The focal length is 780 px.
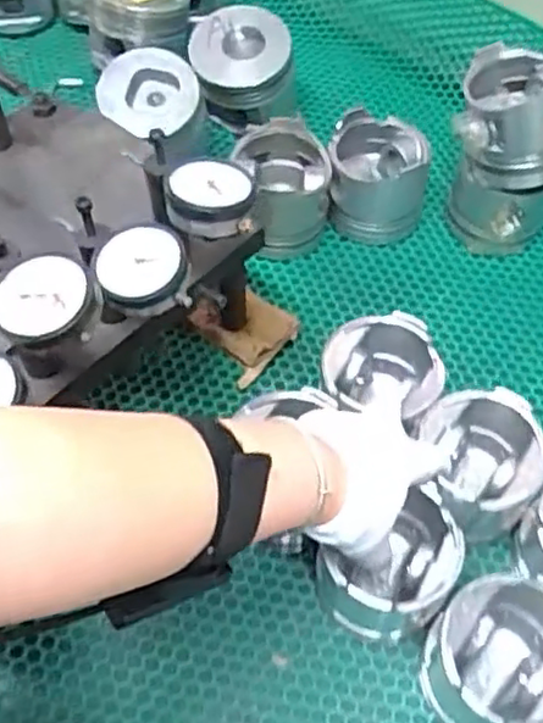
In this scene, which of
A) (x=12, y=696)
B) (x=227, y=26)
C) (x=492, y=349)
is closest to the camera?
(x=12, y=696)

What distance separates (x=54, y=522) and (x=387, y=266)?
51.1cm

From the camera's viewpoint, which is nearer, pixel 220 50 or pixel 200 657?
pixel 200 657

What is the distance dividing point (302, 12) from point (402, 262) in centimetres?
39.7

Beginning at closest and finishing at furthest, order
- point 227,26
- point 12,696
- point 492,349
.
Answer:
point 12,696
point 492,349
point 227,26

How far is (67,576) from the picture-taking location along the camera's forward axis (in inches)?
12.80

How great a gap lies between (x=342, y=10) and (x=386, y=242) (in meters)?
0.352

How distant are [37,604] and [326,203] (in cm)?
49.9

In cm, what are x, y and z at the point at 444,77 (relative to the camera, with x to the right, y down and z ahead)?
(20.2, -33.0, 89.5)

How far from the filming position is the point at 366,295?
74.8cm

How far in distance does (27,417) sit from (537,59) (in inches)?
22.28

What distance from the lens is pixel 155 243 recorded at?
484 millimetres

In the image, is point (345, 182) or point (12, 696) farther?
point (345, 182)

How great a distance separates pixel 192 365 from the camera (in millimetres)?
693

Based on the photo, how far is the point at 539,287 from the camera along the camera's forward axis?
74.3cm

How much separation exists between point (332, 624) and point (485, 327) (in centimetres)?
31.8

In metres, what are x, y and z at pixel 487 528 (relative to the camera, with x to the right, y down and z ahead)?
(0.159, 0.123, 0.560)

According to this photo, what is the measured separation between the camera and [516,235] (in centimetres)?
76.2

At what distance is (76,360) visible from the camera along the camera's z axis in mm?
535

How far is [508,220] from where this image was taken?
2.376 ft

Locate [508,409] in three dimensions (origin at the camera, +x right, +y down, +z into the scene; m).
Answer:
(0.176, 0.035, 0.565)

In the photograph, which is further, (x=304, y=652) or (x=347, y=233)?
(x=347, y=233)

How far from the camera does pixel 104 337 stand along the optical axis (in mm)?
545
